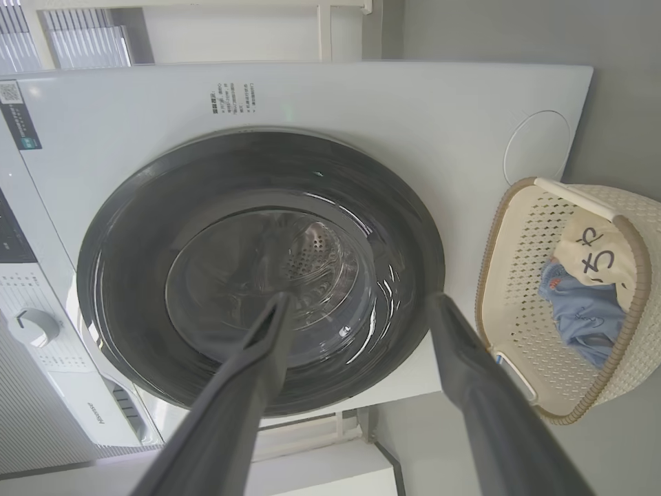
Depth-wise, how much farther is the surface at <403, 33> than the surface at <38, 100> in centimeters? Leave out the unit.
72.5

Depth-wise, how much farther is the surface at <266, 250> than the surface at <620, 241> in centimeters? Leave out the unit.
17.3

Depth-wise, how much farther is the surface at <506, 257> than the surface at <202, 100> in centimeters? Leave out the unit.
13.7

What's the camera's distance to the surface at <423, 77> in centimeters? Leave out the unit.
40.4

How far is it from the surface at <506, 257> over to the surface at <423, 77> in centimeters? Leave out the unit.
29.4

